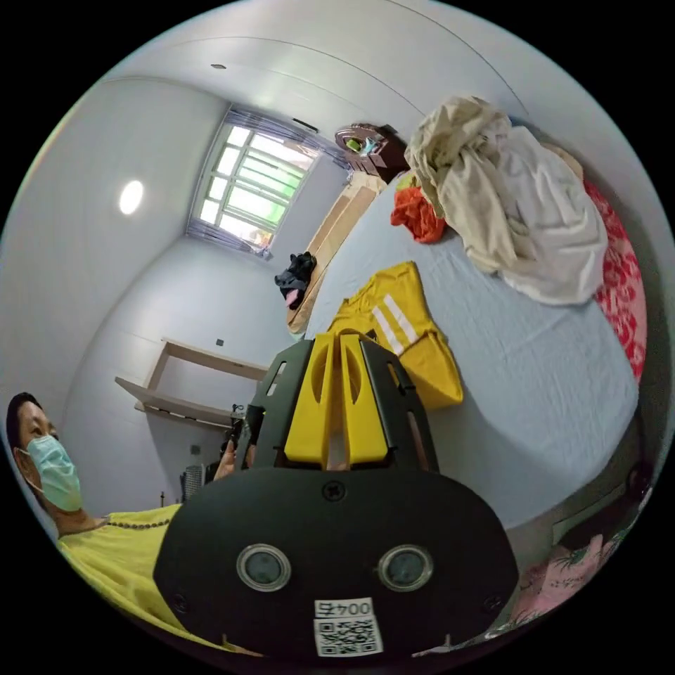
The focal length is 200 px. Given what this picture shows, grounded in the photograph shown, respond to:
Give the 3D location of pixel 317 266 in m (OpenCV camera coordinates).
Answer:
(-0.335, -1.191, 2.953)

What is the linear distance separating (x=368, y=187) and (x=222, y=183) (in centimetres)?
375.6

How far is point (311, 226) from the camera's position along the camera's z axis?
409.9 cm

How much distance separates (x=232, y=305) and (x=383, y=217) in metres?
3.771

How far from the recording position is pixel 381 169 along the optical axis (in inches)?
63.45

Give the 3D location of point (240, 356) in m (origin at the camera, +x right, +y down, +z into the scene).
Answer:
(-1.824, 0.259, 3.377)

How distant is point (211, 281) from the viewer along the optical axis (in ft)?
12.421

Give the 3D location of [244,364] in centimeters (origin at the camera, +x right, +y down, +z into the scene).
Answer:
(-171.1, 40.5, 329.6)

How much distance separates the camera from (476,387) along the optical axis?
39.6 cm

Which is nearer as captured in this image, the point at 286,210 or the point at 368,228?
the point at 368,228

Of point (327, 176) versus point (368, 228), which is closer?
point (368, 228)

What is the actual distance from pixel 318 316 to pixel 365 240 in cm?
59.3

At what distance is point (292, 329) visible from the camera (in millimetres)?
3265

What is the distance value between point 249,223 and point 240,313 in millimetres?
2397

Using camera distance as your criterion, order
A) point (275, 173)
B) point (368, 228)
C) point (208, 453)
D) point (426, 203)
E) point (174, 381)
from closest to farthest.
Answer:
point (426, 203)
point (368, 228)
point (208, 453)
point (174, 381)
point (275, 173)

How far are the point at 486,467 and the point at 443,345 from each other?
1.083 feet

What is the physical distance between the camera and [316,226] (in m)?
4.103

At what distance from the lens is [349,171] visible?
10.152 feet

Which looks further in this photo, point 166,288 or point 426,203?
point 166,288

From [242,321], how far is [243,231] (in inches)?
99.45

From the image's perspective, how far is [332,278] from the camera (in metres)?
1.353

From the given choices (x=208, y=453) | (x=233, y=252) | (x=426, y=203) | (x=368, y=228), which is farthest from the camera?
(x=233, y=252)

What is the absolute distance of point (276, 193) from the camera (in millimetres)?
3619
